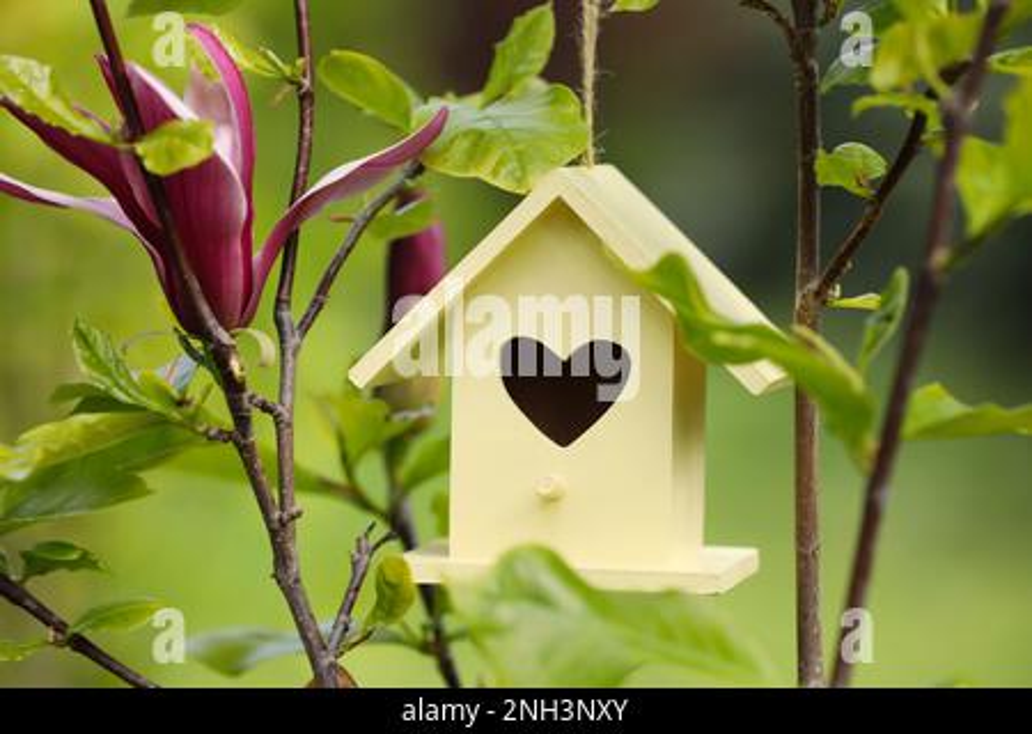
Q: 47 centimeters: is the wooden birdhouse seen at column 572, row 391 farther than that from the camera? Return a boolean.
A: True
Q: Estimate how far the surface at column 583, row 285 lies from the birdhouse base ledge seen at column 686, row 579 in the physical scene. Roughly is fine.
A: The distance is about 10 centimeters.
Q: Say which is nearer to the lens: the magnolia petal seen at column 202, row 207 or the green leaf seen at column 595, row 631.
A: The green leaf is nearer.
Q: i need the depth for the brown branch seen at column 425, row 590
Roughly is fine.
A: Estimated at 98 centimeters.
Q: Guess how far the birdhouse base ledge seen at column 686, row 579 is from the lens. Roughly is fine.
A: Looks like 85 centimeters.
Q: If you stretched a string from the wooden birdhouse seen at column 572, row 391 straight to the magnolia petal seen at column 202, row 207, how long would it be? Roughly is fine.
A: Best guess: 15 centimeters.
